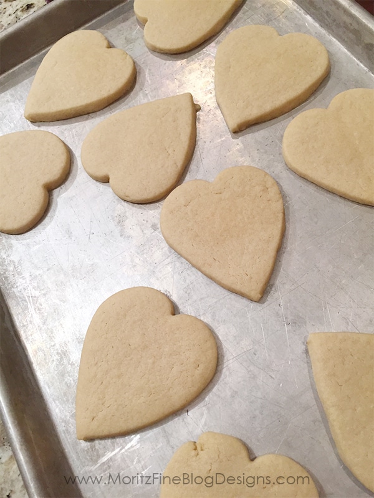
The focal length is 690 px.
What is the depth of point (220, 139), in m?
0.409
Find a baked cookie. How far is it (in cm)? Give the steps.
Position in the image: (140, 364)
Edge pixels: (79, 437), (180, 314)
Apparent size = sqrt((180 - 79)^2 + (437 - 314)^2) = 159 px
Physical size: about 8.2 cm
Distance = focal length * physical size / apparent size = 690 * 8.2 / 159 = 35.6 cm
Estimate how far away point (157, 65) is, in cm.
44.2
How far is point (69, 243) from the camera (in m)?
0.396
